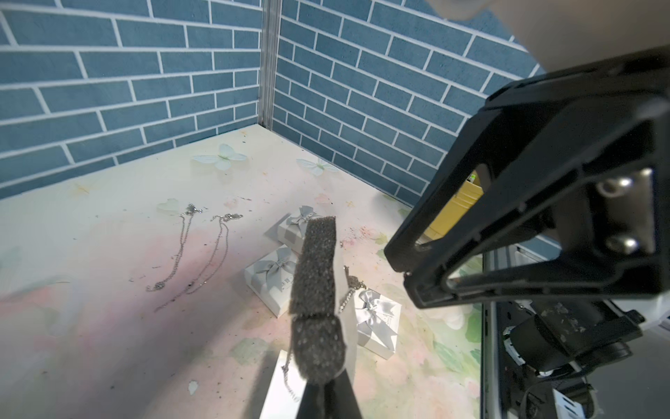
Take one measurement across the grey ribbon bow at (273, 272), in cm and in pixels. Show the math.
Real size ~ 3.9 cm
Edges: (266, 260), (281, 285)
Size in pixels = sqrt((281 - 266)**2 + (285 - 260)**2) = 29 px
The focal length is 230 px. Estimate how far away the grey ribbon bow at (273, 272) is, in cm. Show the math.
Depth = focal length * real size / size in pixels = 230 * 3.9 / 29 = 30.9 cm
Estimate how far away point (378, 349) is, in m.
0.309
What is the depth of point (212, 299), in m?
0.312
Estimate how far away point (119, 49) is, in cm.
38.7
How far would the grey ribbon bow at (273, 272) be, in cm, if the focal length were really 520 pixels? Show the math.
Depth = focal length * real size / size in pixels = 520 * 3.9 / 29 = 69.9 cm
